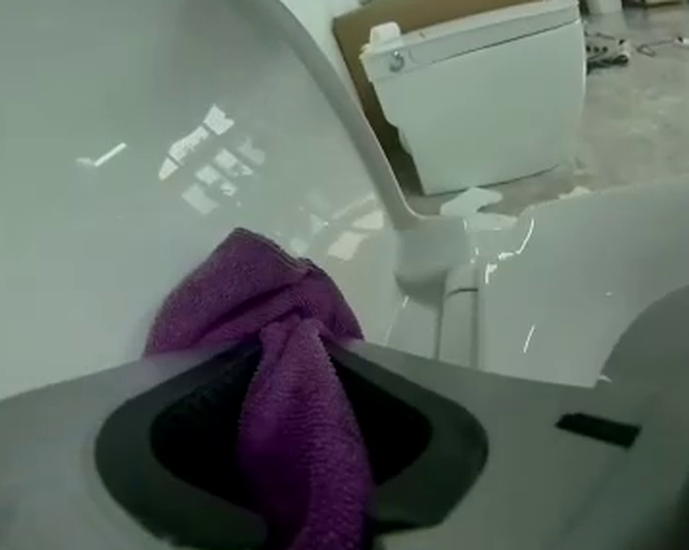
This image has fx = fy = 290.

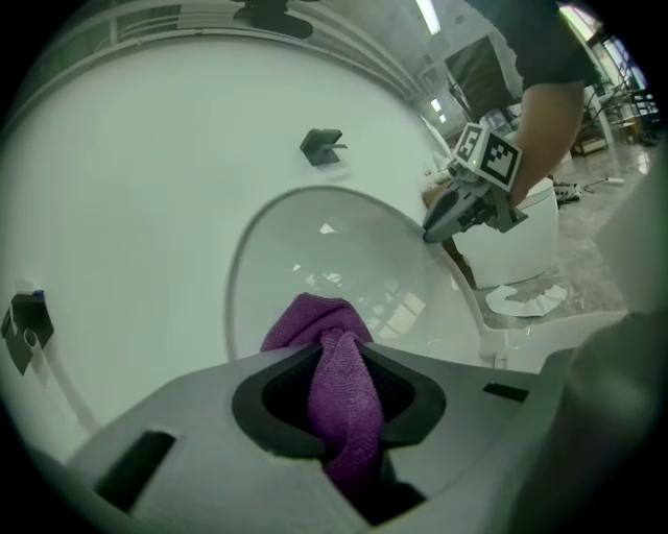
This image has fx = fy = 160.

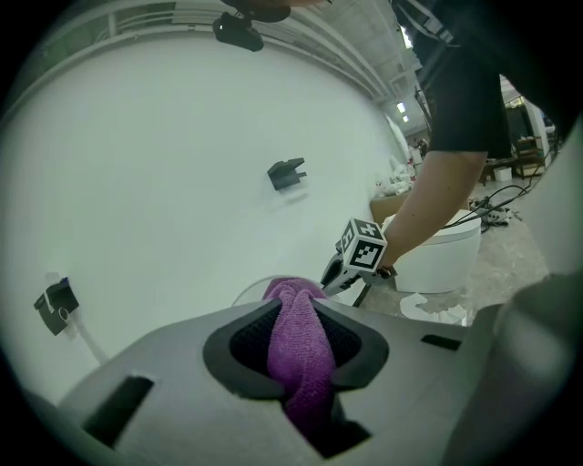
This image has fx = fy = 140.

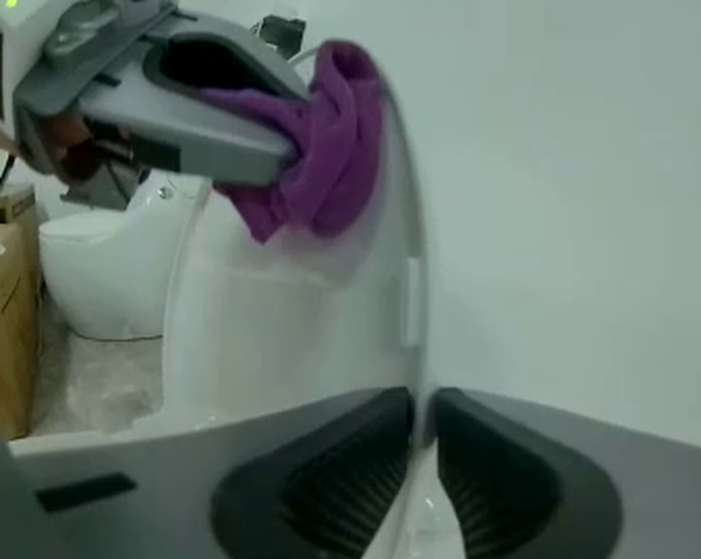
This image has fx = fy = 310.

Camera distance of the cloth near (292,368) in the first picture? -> 3.6 inches
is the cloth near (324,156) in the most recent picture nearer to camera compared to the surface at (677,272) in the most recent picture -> yep
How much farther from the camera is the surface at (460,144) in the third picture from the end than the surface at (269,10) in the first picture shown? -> 0.9 inches
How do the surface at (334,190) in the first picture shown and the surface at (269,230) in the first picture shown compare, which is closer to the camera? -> the surface at (269,230) in the first picture shown
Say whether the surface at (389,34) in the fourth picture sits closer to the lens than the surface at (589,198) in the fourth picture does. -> nope
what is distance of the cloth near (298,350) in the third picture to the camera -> 2.4 inches
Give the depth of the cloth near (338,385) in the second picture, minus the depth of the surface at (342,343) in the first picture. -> -1.2 inches
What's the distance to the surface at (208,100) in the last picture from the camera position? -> 4.8 inches
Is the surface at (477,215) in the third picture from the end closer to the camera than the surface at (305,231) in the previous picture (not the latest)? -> yep
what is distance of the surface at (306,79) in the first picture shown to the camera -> 6.9 inches
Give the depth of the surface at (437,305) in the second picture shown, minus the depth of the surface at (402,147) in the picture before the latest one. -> -113.4 inches
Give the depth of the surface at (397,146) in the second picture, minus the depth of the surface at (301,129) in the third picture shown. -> 12.5 inches
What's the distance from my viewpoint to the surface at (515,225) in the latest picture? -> 13.7 inches
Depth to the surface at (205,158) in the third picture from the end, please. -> 12.8 inches
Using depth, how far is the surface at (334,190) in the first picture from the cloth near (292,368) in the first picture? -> 5.7 inches
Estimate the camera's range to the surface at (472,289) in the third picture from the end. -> 32.3 inches
